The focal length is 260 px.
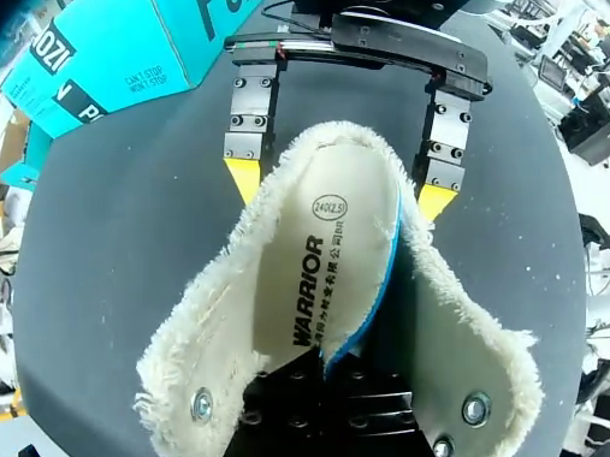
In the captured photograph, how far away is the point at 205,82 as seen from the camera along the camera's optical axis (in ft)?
0.665

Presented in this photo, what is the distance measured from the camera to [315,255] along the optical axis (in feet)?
0.343

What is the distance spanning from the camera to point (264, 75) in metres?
0.114

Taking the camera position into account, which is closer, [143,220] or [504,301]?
[504,301]

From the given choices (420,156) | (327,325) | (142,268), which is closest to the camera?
(327,325)

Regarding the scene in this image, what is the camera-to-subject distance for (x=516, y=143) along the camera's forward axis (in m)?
0.170

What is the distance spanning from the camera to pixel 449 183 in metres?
0.113

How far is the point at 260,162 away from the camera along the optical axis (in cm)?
12.6

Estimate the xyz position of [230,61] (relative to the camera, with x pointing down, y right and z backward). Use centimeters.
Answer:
(-17.1, -7.8, -21.1)

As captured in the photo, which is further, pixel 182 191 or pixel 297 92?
pixel 297 92

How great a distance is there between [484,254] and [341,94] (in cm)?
16.2

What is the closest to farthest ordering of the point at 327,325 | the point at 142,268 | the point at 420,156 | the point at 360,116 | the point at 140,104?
the point at 327,325
the point at 420,156
the point at 142,268
the point at 360,116
the point at 140,104

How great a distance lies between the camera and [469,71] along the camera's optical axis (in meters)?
0.089

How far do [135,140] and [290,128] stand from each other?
0.148m

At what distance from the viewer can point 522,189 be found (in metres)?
0.155

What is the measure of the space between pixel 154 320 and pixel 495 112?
34.0cm

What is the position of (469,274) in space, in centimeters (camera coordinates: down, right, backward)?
(2.7, 10.6, -13.7)

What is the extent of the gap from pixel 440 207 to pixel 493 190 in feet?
0.279

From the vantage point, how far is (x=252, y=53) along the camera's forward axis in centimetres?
10.8

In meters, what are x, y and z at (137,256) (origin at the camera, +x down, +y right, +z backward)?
(0.016, -0.121, -0.154)

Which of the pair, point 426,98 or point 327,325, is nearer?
point 327,325

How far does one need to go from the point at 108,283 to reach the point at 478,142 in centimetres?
31.5

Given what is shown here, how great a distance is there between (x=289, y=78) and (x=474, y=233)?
192 mm
